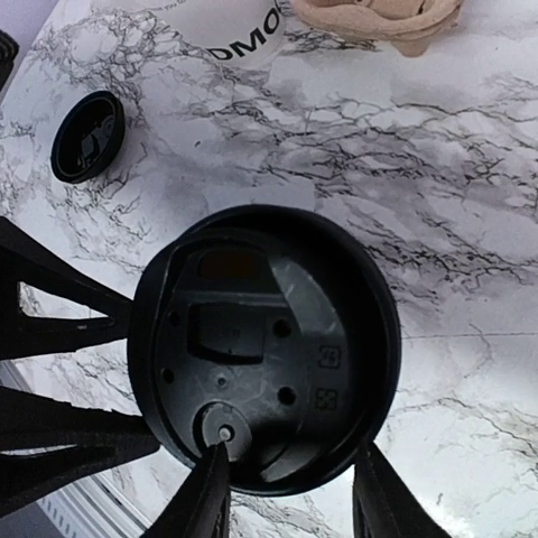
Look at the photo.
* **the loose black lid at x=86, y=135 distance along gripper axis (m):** 0.281
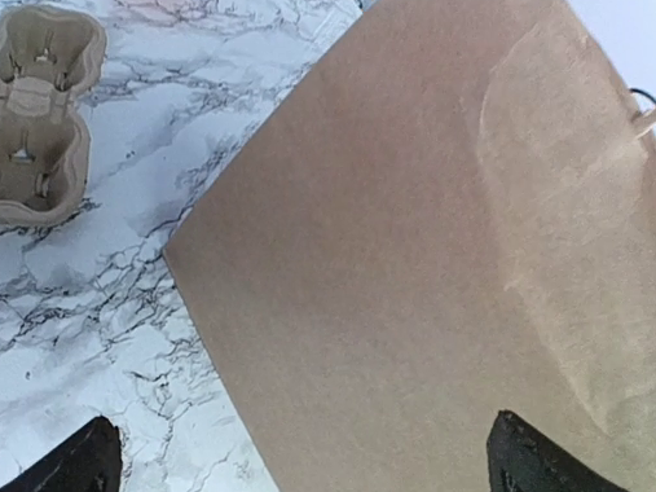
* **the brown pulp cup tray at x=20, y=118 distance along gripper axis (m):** 0.216
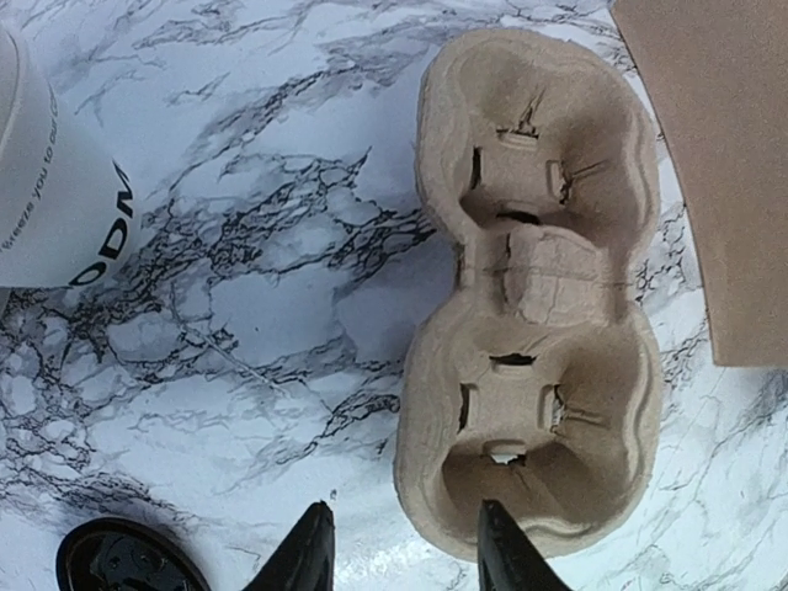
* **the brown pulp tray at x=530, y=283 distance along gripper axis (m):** 0.062
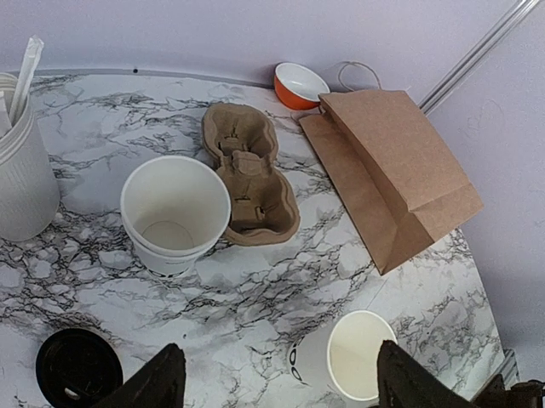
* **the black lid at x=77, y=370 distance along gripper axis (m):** 0.059
